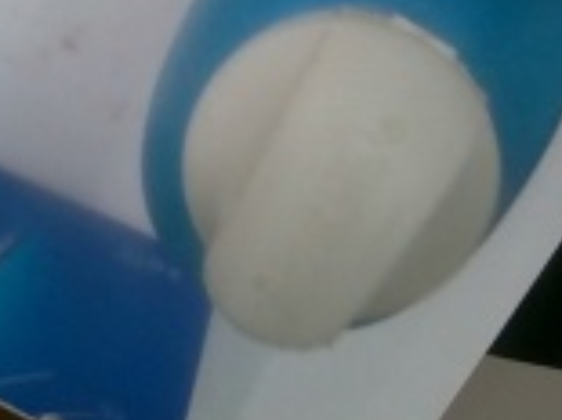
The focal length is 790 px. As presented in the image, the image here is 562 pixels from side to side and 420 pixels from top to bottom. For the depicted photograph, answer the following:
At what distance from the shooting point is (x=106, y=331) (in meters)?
0.314

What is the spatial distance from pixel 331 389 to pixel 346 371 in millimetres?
13

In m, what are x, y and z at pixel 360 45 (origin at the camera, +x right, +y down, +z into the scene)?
(0.008, -0.017, 0.083)

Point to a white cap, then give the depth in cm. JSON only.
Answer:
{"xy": [342, 182], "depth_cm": 8.1}

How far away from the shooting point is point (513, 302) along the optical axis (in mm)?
415

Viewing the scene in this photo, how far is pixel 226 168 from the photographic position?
8.8 cm

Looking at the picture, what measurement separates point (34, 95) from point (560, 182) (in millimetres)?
259

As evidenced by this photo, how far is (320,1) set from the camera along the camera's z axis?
0.283 ft

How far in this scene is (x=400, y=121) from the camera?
82 millimetres

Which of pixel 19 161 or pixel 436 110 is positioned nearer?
pixel 436 110

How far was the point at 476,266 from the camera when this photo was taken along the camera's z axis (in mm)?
410

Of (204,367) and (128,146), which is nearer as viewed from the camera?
(128,146)

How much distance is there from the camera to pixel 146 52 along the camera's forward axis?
0.373 m

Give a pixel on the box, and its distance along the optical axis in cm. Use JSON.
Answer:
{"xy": [9, 305], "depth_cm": 29.5}

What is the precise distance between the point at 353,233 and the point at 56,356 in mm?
225

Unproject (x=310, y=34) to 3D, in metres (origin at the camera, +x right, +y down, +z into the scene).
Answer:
(0.003, -0.019, 0.085)

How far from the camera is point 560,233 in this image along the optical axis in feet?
1.321

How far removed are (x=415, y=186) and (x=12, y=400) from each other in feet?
0.679

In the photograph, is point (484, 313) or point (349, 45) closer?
point (349, 45)
